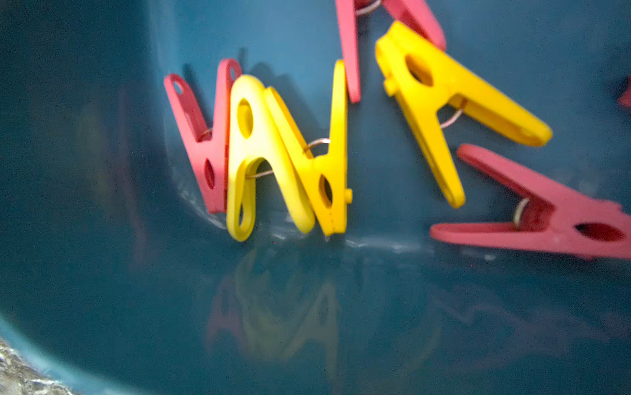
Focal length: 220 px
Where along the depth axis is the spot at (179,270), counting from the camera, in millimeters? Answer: 77 millimeters
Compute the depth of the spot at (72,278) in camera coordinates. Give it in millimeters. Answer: 62 millimeters
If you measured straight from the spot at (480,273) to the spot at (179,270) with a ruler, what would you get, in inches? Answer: 4.0 inches
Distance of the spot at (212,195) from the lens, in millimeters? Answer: 90 millimeters
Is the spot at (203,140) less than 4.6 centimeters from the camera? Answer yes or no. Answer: no
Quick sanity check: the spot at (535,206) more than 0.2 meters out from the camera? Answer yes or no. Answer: no
